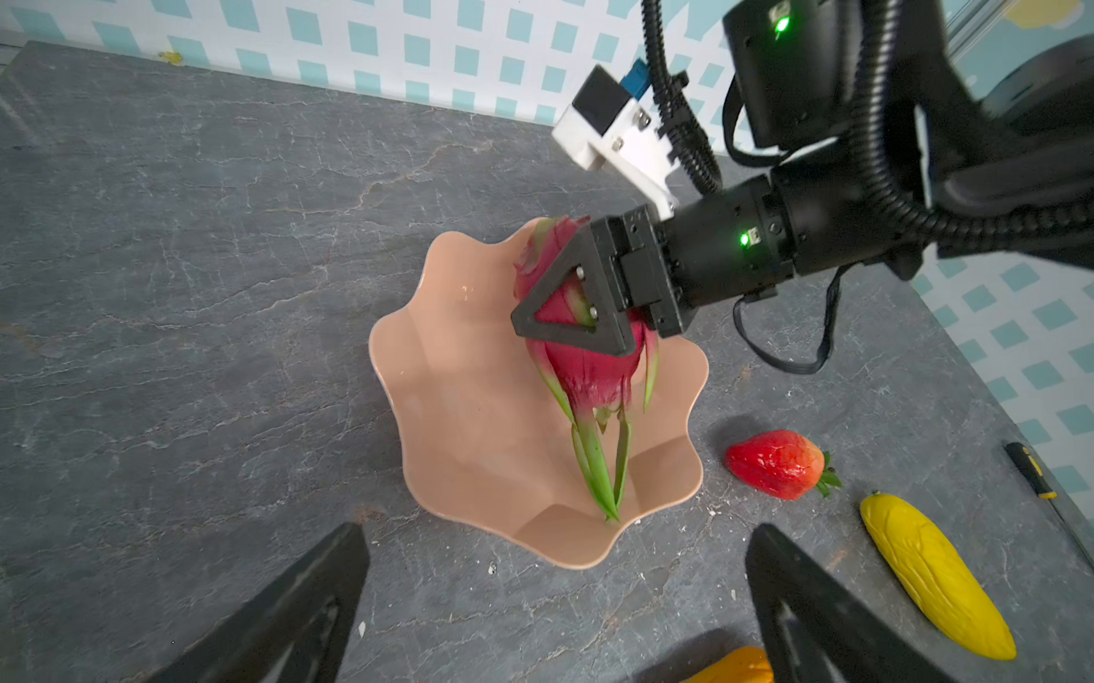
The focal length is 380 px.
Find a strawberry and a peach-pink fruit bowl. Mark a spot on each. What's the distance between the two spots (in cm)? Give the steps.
Strawberry: at (776, 465), depth ≈ 31.4 cm
Peach-pink fruit bowl: at (474, 385), depth ≈ 30.9 cm
Gap in the image plane ≈ 25.5 cm
Depth gap = 31.4 - 30.9 = 0.5 cm
Distance = sqrt(gap in the image plane^2 + depth gap^2) = sqrt(25.5^2 + 0.5^2) = 25.5 cm
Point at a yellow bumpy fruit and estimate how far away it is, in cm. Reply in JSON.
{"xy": [935, 573], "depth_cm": 31.8}
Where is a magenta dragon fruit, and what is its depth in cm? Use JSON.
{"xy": [591, 365], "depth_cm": 25.1}
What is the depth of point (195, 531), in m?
0.225
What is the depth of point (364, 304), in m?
0.328
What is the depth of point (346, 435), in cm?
27.4
